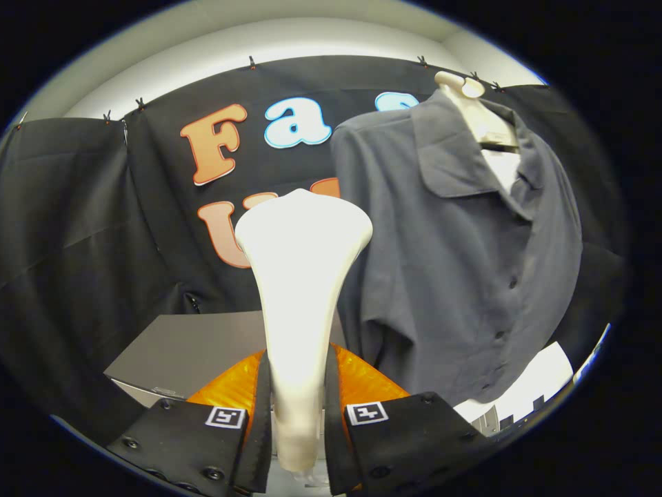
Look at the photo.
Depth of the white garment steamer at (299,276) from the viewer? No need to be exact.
That's 12 centimeters.
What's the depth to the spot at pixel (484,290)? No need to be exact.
Its depth is about 23 centimeters.
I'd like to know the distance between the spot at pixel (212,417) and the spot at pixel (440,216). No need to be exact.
Approximately 25 centimeters.
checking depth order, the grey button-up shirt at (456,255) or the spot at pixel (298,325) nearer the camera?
Pretty sure it's the spot at pixel (298,325).
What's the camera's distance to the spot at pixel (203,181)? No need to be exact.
It's about 75 centimeters away.
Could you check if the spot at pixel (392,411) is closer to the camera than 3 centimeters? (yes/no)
No
